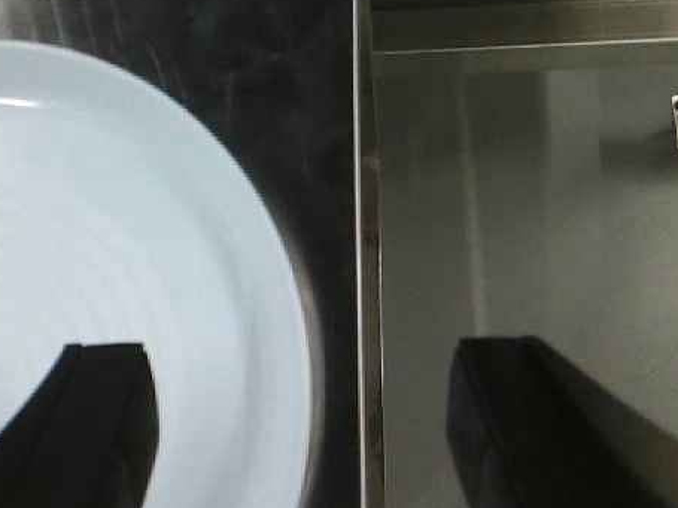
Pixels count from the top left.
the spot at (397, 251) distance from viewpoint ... 1.005 m
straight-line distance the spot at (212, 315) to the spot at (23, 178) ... 0.065 m
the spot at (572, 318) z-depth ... 0.964 m
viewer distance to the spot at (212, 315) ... 0.187 m
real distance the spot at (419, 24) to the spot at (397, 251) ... 0.440 m
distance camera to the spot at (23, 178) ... 0.195 m
